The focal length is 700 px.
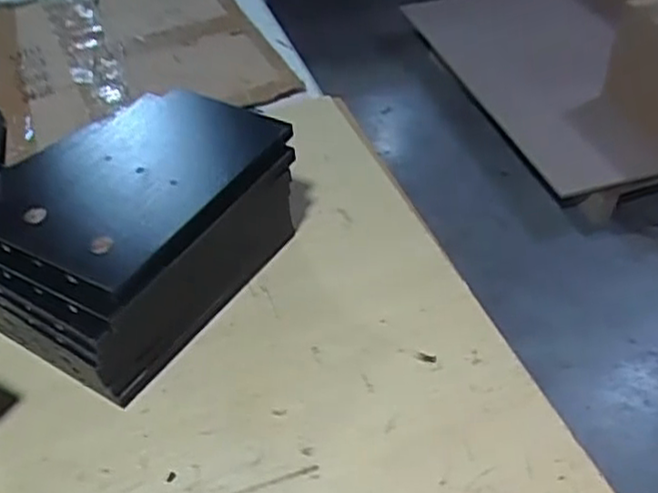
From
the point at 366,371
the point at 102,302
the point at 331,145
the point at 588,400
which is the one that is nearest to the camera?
the point at 102,302

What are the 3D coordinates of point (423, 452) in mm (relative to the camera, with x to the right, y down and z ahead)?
(63, 136, 462)

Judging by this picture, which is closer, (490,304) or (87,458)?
(87,458)

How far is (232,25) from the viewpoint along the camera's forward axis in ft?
2.95

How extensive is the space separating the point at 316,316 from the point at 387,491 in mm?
153

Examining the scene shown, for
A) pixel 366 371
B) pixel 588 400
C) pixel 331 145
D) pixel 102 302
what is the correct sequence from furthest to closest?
pixel 588 400 > pixel 331 145 > pixel 366 371 > pixel 102 302

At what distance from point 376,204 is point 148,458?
281 millimetres

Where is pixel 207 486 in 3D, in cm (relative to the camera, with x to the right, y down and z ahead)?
(-7.8, 15.4, 45.8)

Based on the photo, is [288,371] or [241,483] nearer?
[241,483]

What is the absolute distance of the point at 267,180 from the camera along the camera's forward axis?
546mm

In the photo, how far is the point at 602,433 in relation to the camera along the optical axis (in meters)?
1.36

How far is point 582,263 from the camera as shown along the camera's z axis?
156.8 cm

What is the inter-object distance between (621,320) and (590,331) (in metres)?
0.08

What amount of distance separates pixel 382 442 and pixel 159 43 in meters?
0.61

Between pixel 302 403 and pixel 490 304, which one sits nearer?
pixel 302 403

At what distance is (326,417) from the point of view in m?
0.48

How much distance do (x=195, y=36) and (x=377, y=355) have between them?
52.5 cm

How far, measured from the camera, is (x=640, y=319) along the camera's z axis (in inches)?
59.81

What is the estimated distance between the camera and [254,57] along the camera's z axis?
81.5 centimetres

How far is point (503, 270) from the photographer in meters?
1.53

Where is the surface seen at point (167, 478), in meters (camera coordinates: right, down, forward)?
(-0.104, 0.151, 0.463)

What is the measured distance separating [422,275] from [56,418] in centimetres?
28.7

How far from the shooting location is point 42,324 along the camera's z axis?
1.594 ft
